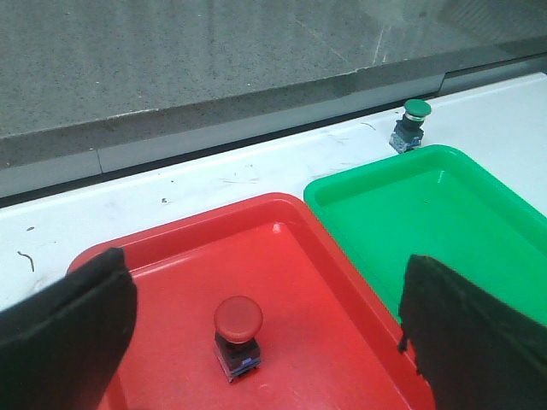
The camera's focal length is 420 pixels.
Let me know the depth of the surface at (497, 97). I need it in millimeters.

The camera sees the surface at (497, 97) at a depth of 782 millimeters.

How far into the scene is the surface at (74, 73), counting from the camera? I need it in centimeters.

Seen from the camera, the surface at (74, 73) lies at a depth of 54.1 centimeters.

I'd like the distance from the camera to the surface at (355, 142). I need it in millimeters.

The surface at (355, 142) lies at roughly 646 millimeters from the camera.

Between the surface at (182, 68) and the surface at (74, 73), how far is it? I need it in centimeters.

From the surface at (74, 73) to the surface at (182, 68) it is 13.5 centimeters.

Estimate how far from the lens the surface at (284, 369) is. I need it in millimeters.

The z-distance from the camera to the surface at (284, 369) is 373 millimeters.

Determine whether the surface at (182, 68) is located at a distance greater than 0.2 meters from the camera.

yep

